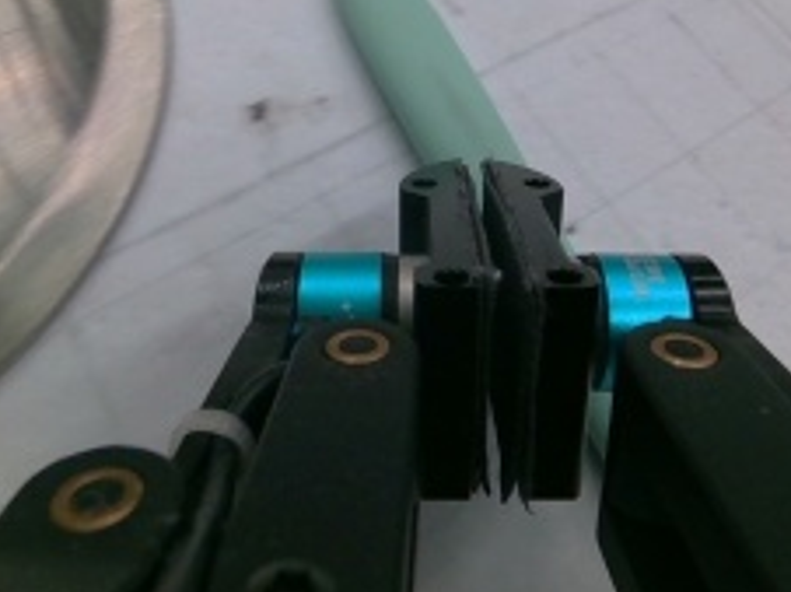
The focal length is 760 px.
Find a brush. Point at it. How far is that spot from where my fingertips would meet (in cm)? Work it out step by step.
Where the fingertips would meet: pixel (464, 242), depth ≈ 11.4 cm
Brush: pixel (428, 89), depth ≈ 12.4 cm
Ahead = object depth - fingertip depth = 12.4 - 11.4 = 1.0 cm
Right of the fingertips ≈ -0.5 cm
Down from the fingertips ≈ -2.4 cm
Straight-line distance = √(ahead² + right² + down²) = √(1.0² + (-0.5)² + (-2.4)²) = 2.6 cm
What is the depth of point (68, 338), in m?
0.10
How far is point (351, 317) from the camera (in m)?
0.08
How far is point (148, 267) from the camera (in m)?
0.11
